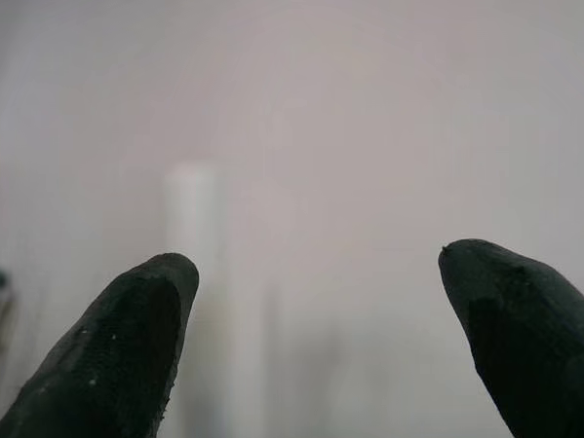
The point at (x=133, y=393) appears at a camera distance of 62 mm.
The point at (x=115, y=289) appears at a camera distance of 73 mm.
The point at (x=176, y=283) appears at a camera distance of 81 mm.
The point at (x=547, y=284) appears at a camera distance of 67 mm.
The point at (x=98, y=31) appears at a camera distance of 861 mm.
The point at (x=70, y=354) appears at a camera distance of 60 mm.
